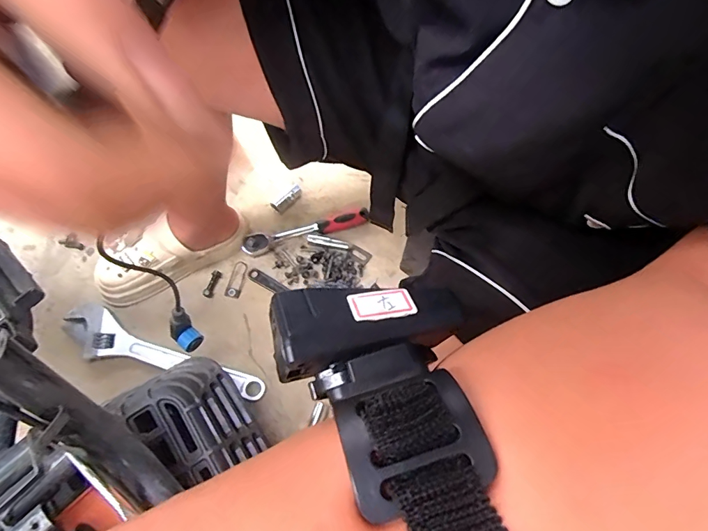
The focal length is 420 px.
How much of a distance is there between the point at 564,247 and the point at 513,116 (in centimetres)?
8.1

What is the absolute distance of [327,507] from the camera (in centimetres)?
9.9

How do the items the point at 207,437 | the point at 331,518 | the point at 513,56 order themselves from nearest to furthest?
the point at 331,518 → the point at 513,56 → the point at 207,437

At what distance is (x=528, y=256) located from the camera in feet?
0.841

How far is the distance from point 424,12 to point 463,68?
0.036 m

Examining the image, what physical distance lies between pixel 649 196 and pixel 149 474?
0.426 metres

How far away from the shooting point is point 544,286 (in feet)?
0.778

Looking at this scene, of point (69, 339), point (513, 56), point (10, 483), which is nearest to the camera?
point (513, 56)

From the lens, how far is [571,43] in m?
0.186

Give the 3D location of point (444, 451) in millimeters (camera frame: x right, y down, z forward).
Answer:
(23, 46, 104)

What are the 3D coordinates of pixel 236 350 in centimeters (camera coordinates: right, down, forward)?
(-19.9, 14.5, 70.6)

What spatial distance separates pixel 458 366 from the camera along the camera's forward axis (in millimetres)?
136

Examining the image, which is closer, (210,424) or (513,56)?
(513,56)

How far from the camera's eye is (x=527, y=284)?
0.811 feet

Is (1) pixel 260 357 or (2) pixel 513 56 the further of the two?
(1) pixel 260 357

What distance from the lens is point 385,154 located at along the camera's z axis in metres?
0.418

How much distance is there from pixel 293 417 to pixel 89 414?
367mm

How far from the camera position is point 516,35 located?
21.0 centimetres

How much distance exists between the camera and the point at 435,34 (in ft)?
0.760

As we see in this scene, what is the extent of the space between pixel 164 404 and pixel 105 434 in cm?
9.7

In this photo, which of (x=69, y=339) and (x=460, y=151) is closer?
(x=460, y=151)

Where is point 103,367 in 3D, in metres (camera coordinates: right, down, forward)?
(-0.413, 0.168, 0.686)

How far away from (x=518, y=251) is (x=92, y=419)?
36.2 centimetres
